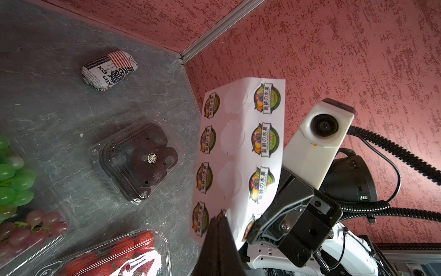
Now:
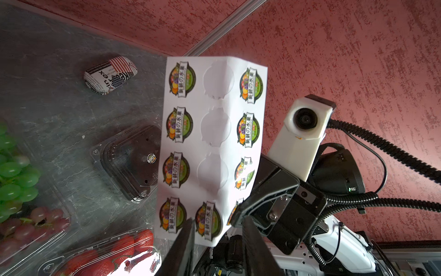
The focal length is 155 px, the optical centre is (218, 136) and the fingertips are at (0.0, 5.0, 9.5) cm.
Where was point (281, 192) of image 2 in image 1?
[297, 203]
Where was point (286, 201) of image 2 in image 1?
[299, 212]
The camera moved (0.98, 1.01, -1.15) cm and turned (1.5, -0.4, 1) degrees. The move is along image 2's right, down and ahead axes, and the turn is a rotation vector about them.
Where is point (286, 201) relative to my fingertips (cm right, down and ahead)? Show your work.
Same point in image 1: (299, 212)
Lens distortion: small
Without the rotation = (299, 212) rotated by (-1.5, 0.4, -1) degrees = (303, 216)
Shift in x = 303 − 286 = 17 px
Pixels from centre = 303 − 218 = 85 px
Depth = (focal length × move right − pixels from centre × move ahead) ÷ shift = (155 × 0.98 − 85 × (-1.15)) ÷ 17 = (151.9 − (-97.75)) ÷ 17 = 249.65 ÷ 17 = 14.7 cm
Right of the camera ≈ 6.4 cm
Down from the camera ≈ 5.8 cm
From the fingertips = (right, down, depth) − fingertips = (6.4, 5.8, 14.7) − (0.0, 5.0, 9.5) = (6.4, 0.8, 5.2) cm
If I closed now, would that point be between the fingertips? no
